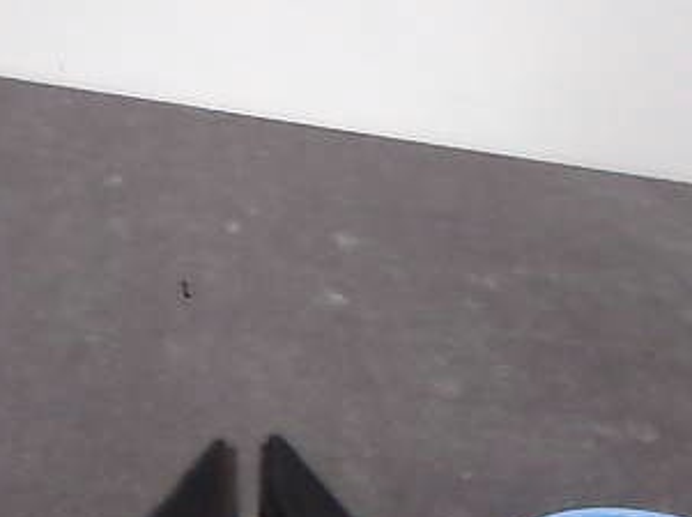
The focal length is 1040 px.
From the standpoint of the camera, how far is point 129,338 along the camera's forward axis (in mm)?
450

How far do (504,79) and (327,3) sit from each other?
14.6cm

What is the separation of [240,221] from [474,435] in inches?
8.11

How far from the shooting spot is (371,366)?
0.476 metres

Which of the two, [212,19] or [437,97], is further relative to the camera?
[437,97]

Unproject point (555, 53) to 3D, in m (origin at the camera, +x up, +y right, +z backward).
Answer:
(0.150, 0.152, -0.778)

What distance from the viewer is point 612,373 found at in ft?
1.728

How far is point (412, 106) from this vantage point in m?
0.776

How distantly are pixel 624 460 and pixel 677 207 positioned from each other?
377 millimetres

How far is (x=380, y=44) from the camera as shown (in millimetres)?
750

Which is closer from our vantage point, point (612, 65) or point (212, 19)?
point (212, 19)

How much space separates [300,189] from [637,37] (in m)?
0.297

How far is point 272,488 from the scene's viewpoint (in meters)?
0.108

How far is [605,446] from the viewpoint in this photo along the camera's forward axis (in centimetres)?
46.3

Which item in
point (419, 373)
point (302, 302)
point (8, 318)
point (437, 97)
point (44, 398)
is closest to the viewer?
point (44, 398)

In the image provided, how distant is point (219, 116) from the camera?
74.9cm

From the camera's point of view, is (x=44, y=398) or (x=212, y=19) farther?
(x=212, y=19)

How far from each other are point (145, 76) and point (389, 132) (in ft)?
0.610

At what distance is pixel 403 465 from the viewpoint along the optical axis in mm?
414

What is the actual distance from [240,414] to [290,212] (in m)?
0.220

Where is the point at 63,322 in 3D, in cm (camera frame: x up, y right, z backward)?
(-2.8, -12.3, -44.9)

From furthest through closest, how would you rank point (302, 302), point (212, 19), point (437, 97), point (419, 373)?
point (437, 97)
point (212, 19)
point (302, 302)
point (419, 373)

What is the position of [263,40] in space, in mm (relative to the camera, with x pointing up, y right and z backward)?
(155, -59, -734)
